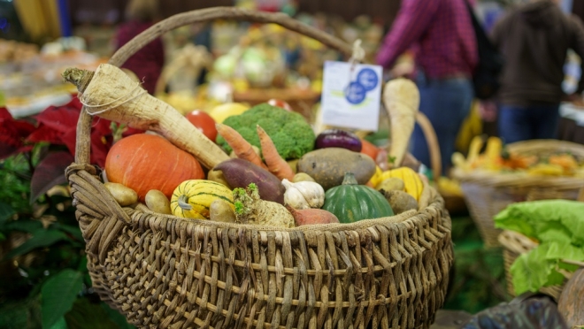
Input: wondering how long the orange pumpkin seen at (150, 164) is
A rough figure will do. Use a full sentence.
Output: The span of the orange pumpkin seen at (150, 164) along its longest direction is 138mm.
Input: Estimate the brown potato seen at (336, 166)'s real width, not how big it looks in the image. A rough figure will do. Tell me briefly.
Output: Width-wise, the brown potato seen at (336, 166) comes in at 57mm.
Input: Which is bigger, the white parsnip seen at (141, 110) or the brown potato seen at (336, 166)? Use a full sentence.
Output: Looking at the brown potato seen at (336, 166) and the white parsnip seen at (141, 110), the one that is larger in reality is the white parsnip.
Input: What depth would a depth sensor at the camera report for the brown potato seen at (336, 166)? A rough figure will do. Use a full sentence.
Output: The distance from the camera to the brown potato seen at (336, 166) is 1046mm.
